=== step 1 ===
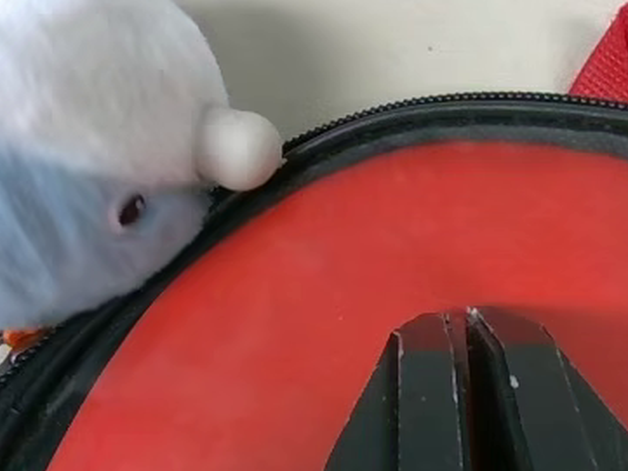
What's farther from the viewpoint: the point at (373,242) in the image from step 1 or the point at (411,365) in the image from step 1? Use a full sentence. Of the two, the point at (373,242) in the image from step 1 and the point at (411,365) in the image from step 1, the farther is the point at (373,242) in the image from step 1.
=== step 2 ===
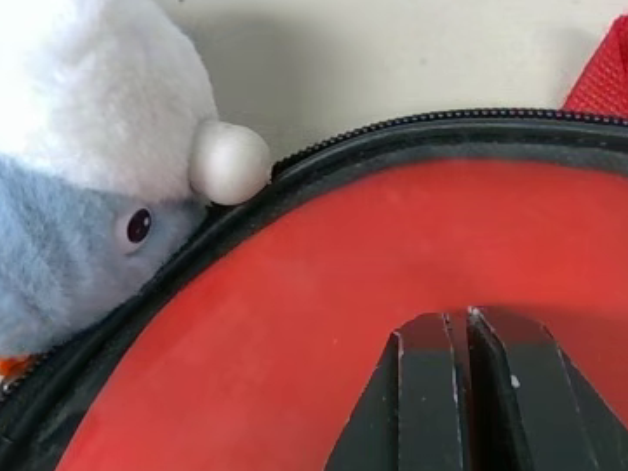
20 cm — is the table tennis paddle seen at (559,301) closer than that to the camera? Yep
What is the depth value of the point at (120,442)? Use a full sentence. Looking through the camera, the point at (120,442) is about 11.3 cm away.
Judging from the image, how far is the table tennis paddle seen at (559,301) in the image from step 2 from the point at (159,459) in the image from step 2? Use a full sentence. A string stretched from the table tennis paddle seen at (559,301) in the image from step 2 to the point at (159,459) in the image from step 2 would measure 6.9 cm.
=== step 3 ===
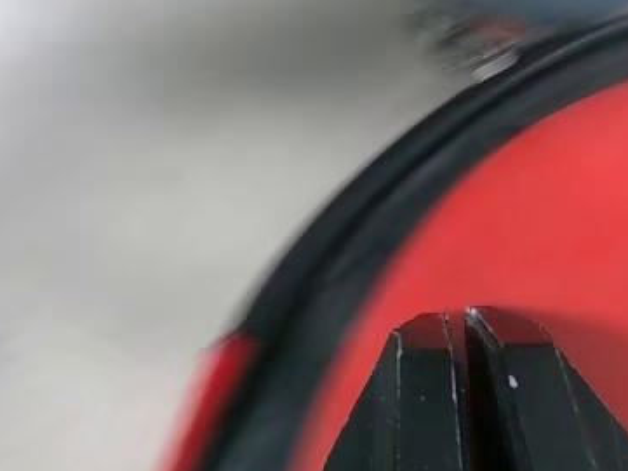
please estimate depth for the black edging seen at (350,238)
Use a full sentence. Looking through the camera, the black edging seen at (350,238) is about 10.8 cm away.
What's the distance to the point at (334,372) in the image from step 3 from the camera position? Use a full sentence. The picture puts the point at (334,372) in the image from step 3 at a depth of 10.2 cm.
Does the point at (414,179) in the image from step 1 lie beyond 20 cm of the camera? Nope
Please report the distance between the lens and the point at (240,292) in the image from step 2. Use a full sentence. Relative to the camera, the point at (240,292) in the image from step 2 sits at a depth of 12.0 cm.
